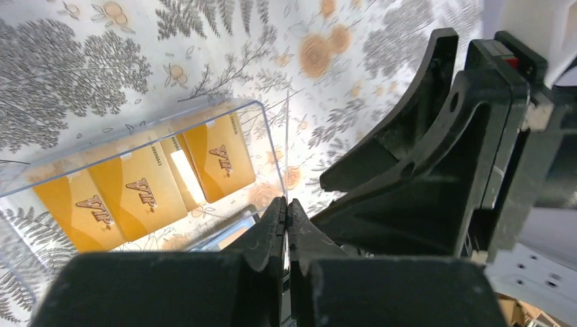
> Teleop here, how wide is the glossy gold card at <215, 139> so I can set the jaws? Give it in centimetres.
Looks like 5.3 centimetres.
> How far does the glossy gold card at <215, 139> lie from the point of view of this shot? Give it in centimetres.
Looks like 26.9 centimetres.
